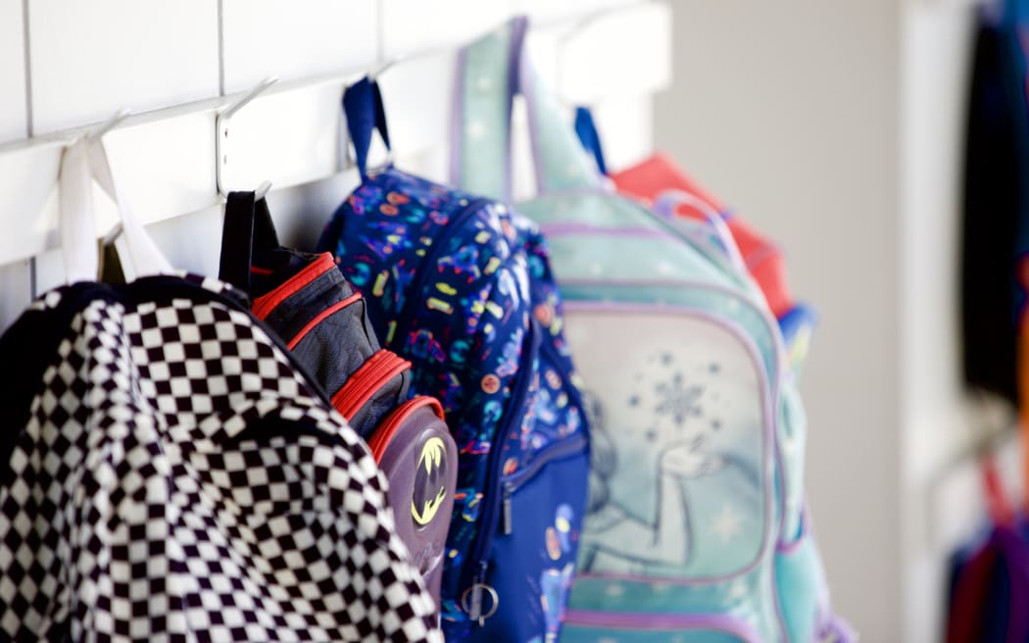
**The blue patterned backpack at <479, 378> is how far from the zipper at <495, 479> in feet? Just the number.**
0.2

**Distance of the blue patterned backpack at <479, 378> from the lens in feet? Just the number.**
4.1

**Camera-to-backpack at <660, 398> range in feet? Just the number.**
4.7

